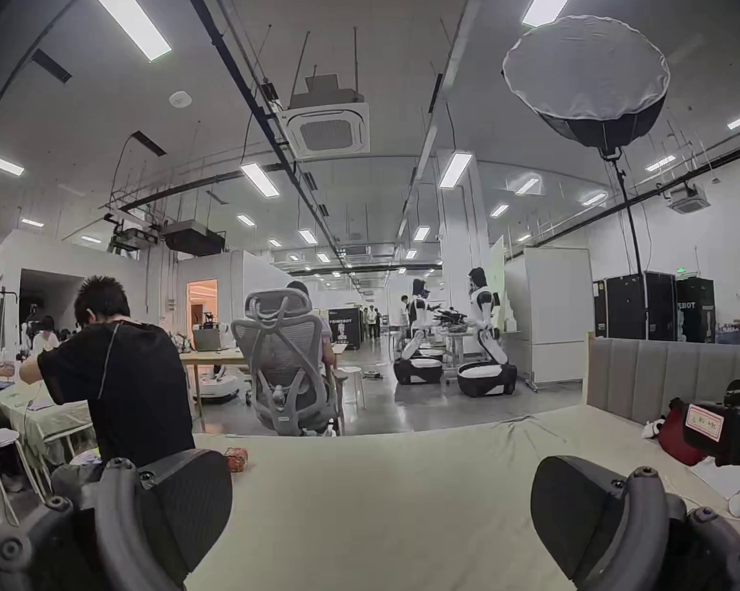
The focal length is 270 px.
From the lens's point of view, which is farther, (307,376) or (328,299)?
(328,299)

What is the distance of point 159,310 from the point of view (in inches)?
196.00

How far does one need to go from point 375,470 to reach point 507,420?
67.4 cm

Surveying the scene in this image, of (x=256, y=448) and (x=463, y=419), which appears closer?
(x=256, y=448)

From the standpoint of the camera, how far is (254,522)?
18.87 inches

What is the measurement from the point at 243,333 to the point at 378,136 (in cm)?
467.7

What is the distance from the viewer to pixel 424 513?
0.517 m

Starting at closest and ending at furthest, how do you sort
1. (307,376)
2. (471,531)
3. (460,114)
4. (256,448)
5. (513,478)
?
(471,531) → (513,478) → (256,448) → (307,376) → (460,114)

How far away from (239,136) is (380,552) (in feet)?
17.630

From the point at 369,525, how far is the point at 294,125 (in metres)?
3.165

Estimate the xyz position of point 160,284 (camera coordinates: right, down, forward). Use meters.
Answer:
(-4.764, -0.391, 5.141)

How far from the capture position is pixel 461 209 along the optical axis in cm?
551.9

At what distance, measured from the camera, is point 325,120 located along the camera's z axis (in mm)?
2463

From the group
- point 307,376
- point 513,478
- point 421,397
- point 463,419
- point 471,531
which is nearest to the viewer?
point 471,531

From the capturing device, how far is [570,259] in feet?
8.809

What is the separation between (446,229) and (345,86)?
3437 mm

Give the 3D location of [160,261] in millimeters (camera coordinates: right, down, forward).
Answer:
(-4816, -928, 5184)

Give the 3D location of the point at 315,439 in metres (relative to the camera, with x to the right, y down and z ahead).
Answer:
(-0.231, 0.587, 1.008)

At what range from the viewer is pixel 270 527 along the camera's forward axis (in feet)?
1.535

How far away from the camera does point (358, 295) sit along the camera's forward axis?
21.767ft

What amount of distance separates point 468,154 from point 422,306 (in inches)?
90.26

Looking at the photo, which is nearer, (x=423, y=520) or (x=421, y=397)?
(x=423, y=520)

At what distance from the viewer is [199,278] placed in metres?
5.619
